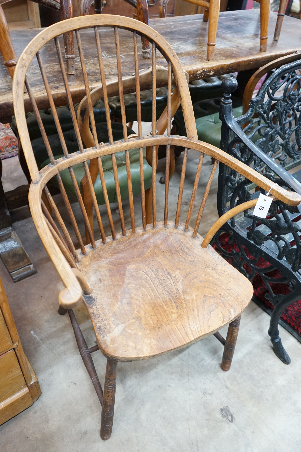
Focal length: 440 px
Prompt: distance from camera to the light wood arm rest located at x=225, y=219?
Options: 2.2ft | 17.8ft | 8.9ft | 4.5ft
Response: 4.5ft

Prompt: I want to know how far the cast iron hoof foot located at x=280, y=350 is from the camera.
Options: 9.9ft | 5.4ft | 2.9ft
Response: 5.4ft

